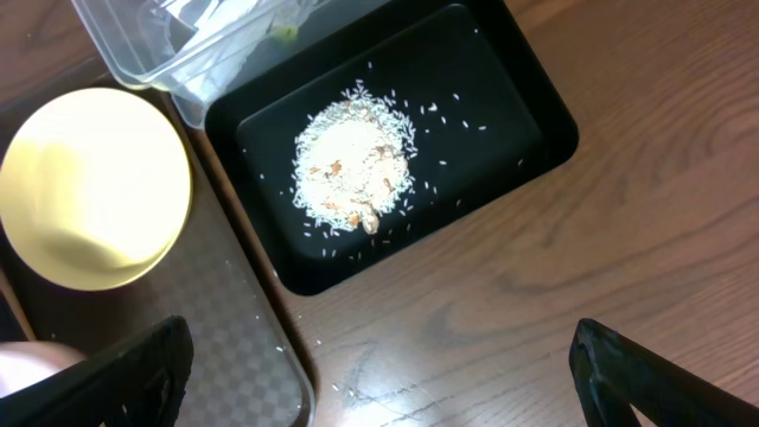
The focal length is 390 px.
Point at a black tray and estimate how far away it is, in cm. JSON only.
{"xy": [444, 48], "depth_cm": 35.2}
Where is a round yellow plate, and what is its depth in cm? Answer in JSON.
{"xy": [96, 170], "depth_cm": 37.0}
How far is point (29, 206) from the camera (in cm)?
36.1
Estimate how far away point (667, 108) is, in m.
0.337
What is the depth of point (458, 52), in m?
0.351
